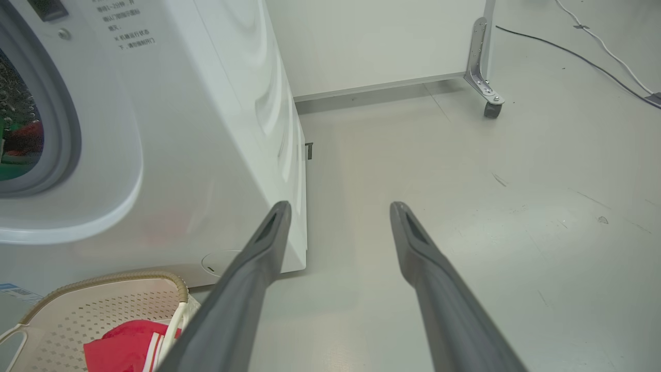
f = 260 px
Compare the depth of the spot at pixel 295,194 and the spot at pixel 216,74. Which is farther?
the spot at pixel 295,194
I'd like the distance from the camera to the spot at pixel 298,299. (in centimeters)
approximately 44 centimetres
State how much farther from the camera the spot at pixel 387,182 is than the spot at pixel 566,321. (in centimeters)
approximately 25 centimetres
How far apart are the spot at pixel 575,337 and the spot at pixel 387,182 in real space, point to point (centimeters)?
approximately 40 centimetres
